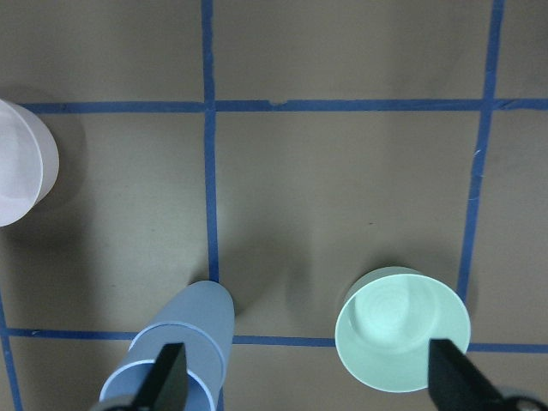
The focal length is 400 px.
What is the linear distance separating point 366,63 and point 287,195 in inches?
5.35

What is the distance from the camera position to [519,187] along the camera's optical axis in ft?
1.184

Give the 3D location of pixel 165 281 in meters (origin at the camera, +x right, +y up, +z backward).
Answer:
(-0.112, -0.077, -0.409)

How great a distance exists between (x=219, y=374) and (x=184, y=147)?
201mm

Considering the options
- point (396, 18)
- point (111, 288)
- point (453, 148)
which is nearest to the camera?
point (396, 18)

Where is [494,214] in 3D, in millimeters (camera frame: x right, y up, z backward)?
(204, -9, -369)

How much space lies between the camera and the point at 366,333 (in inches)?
15.91

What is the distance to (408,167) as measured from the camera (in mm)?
364

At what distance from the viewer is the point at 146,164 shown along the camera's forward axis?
1.248 ft

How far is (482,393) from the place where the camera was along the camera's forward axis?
110 millimetres

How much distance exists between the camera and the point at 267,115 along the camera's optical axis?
1.186 feet

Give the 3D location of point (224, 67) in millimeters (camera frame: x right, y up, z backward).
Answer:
(-44, 123, -354)

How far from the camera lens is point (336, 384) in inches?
16.70

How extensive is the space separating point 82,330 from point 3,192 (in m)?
0.164

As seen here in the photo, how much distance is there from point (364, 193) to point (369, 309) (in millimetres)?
118

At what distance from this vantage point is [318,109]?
0.357m

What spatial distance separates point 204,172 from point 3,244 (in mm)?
228

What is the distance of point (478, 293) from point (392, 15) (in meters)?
0.270

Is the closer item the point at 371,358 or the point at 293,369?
the point at 371,358

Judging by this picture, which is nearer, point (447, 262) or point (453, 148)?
point (453, 148)

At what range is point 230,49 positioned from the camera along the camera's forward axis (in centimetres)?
35.0

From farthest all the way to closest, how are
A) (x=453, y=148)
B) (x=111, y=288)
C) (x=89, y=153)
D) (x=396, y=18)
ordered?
(x=111, y=288) > (x=89, y=153) > (x=453, y=148) > (x=396, y=18)
